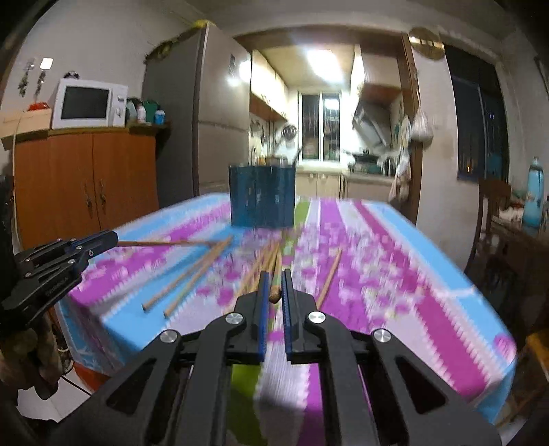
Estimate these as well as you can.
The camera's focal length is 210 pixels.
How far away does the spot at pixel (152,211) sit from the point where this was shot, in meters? The spot at pixel (152,211) sits about 1.045 m away.
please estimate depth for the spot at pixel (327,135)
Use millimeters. Somewhere near 3477 mm.
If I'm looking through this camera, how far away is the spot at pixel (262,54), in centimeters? 196.8 cm, roughly.
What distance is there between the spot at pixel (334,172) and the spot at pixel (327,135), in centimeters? Around 89.7 cm, point to point.
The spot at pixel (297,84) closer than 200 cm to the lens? Nope
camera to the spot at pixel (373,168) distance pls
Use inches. Somewhere near 82.1 in.
